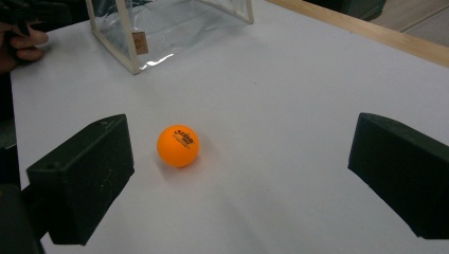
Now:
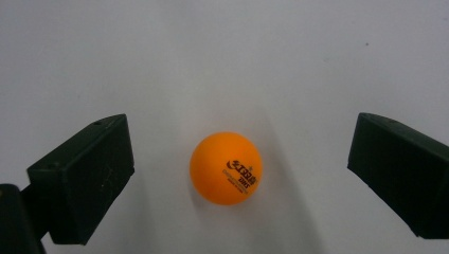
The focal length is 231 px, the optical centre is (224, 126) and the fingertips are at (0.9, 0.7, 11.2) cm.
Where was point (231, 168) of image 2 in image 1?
[177, 134]
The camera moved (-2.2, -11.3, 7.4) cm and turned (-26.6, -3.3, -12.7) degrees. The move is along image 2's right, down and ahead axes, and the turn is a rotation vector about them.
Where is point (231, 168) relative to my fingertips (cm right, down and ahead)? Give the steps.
Same point in image 1: (177, 134)
Lens distortion: small
Without the rotation = (177, 134) rotated by (26.6, 3.3, 12.7) degrees = (199, 11)
Shift in y = 11 - 168 = -157 px
Pixels from centre = 11 - 126 = -115 px
Depth = (focal length * move down - pixels from centre * move ahead) / shift = (231 * (-11.3) - (-115) * 7.4) / (-157) = (-2610.3 - (-851)) / (-157) = -1759.3 / (-157) = 11.2 cm
Right of the camera = (x - centre x) * depth / focal length = (231 - 224) * 11.2 / 231 = 0.3 cm
Down from the camera = (y - centre y) * depth / focal length = (168 - 126) * 11.2 / 231 = 2.0 cm
From the fingertips = (right, down, depth) - fingertips = (0.3, 2.0, 11.2) - (0.9, 0.7, 11.2) = (-0.6, 1.3, 0.0) cm
Between the fingers? maybe
